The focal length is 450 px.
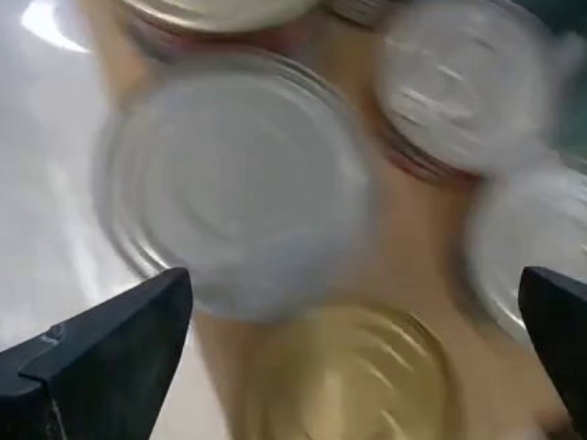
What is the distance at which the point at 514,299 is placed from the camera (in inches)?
7.07

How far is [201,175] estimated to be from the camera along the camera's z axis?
0.580ft

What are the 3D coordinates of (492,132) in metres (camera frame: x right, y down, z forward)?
(0.089, -0.039, 0.192)

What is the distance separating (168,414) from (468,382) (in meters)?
0.23

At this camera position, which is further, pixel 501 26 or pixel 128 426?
pixel 501 26

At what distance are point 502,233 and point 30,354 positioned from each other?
17.0cm

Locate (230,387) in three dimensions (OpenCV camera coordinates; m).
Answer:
(-0.027, 0.073, 0.197)

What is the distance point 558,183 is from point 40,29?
0.40m

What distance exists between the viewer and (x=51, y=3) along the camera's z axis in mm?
380

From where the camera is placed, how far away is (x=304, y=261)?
172 millimetres

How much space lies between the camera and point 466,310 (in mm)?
209

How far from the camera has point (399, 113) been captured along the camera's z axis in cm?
19.2

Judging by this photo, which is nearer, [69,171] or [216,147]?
[216,147]

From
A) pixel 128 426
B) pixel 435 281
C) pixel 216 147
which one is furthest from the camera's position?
pixel 435 281

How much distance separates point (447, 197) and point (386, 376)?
96 mm

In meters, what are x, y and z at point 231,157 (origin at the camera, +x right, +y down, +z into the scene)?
(-0.024, -0.025, 0.178)

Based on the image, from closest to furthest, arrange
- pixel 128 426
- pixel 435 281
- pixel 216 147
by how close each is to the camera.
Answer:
1. pixel 128 426
2. pixel 216 147
3. pixel 435 281

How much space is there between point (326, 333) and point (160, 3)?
151 millimetres

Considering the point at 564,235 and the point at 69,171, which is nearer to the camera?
the point at 564,235

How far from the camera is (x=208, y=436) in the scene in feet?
1.09

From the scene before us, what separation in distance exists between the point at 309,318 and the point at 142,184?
0.270 feet

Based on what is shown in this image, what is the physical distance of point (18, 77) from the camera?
0.37m

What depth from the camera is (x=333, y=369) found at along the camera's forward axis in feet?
0.55
